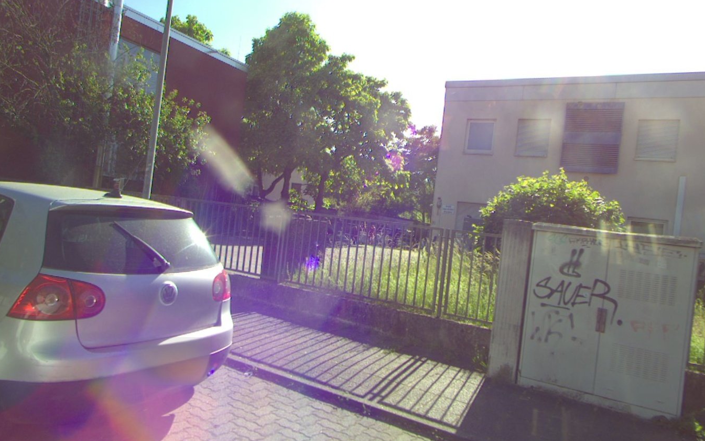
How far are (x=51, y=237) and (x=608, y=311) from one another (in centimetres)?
452

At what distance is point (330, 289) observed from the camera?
7.17 m

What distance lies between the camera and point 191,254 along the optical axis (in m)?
3.52

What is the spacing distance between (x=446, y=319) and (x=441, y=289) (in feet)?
2.27

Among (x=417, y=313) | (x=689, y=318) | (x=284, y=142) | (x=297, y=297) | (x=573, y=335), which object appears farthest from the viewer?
(x=284, y=142)

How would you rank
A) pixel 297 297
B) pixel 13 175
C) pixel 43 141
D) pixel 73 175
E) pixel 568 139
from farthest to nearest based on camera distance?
pixel 568 139 > pixel 73 175 > pixel 13 175 > pixel 43 141 > pixel 297 297

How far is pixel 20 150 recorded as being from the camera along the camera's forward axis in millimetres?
18299

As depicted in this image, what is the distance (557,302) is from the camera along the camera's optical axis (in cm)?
504

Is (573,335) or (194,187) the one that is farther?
(194,187)

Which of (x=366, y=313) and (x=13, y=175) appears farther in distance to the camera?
(x=13, y=175)

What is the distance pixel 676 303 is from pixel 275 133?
24.9 meters

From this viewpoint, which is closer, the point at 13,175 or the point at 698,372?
the point at 698,372

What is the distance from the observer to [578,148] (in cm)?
2104

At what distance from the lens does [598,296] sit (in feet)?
16.0

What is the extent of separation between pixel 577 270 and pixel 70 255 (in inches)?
169

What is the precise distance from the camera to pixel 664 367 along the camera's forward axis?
4.59 metres

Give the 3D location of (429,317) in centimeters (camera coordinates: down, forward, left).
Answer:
(114, 635, -94)

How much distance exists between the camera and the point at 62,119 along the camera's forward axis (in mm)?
16117

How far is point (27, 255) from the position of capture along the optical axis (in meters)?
2.84

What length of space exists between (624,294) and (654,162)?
58.2 feet

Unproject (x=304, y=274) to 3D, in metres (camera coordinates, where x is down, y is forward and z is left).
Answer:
(0.79, 7.90, 0.74)

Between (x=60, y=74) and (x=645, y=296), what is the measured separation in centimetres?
1941

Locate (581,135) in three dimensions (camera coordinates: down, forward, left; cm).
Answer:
(-328, 2104, -913)
